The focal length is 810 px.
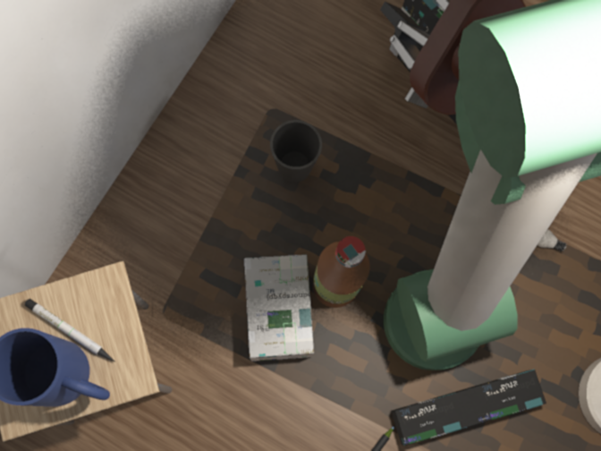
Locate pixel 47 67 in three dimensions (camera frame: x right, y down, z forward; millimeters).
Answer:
(-237, -148, 759)

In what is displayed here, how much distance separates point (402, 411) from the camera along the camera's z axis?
1.00 m

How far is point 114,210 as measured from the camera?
1085 mm

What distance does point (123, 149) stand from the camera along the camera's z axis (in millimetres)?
1065

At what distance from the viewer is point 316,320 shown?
3.466ft

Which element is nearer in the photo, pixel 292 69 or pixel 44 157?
pixel 44 157

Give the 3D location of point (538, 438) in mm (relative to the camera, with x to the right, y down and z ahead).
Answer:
(303, 270, 1030)

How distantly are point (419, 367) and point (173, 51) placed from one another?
512 millimetres

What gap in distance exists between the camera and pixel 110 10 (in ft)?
2.67

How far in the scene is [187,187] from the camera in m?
1.09

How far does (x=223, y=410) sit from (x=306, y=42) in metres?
0.52

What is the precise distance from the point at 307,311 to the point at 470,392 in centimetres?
22.7

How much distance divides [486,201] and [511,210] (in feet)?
0.07

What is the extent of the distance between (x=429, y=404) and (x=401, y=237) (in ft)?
0.73

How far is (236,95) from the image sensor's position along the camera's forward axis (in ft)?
3.70

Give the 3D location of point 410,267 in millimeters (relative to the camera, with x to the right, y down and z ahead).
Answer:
(147, 55, 1076)

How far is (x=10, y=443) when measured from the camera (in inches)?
39.88

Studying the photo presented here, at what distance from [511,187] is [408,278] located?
0.36 m

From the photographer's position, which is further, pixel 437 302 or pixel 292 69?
pixel 292 69

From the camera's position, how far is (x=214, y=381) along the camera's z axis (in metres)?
1.04
